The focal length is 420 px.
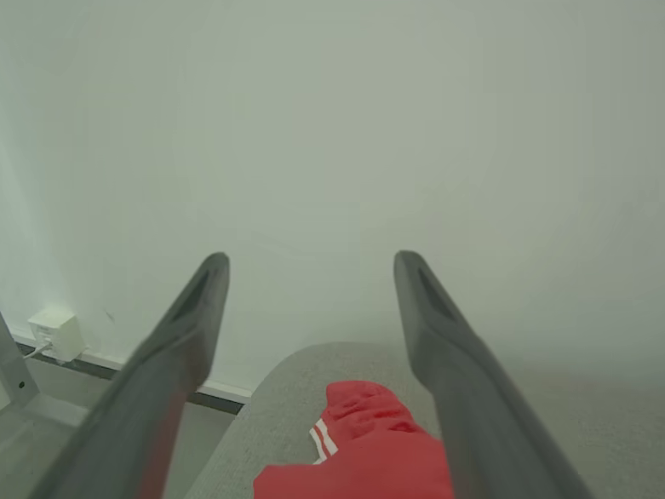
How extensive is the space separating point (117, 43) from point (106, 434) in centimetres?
62.9

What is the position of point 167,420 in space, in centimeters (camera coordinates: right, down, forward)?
(-2.8, 2.9, 6.8)

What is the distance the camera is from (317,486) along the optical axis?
9.32 inches

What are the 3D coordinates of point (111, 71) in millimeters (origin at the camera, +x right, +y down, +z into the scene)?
(-312, -252, 556)

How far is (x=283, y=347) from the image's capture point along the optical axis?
653 millimetres

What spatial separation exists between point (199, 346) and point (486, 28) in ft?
1.493

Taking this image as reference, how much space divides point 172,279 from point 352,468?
519 mm

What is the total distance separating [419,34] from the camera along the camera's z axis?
43.8 centimetres

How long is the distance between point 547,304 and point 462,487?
0.498 meters

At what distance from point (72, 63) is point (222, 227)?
326 millimetres

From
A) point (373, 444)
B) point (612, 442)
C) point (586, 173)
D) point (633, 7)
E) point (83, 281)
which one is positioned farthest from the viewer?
point (83, 281)

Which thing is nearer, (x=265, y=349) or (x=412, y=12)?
(x=412, y=12)

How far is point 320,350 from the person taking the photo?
45.9cm

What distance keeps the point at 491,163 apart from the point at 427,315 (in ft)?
1.385

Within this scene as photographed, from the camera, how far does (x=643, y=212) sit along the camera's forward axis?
439 mm

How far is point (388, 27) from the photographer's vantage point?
443 mm

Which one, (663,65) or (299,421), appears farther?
(663,65)

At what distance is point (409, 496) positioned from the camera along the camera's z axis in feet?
0.725

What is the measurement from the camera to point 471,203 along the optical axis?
487mm

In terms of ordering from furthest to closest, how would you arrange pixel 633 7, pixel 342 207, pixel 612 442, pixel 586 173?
pixel 342 207
pixel 586 173
pixel 633 7
pixel 612 442

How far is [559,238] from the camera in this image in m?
0.474

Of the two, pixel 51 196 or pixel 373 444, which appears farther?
pixel 51 196

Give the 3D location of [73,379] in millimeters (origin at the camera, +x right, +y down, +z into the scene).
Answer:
(-553, 278, 828)
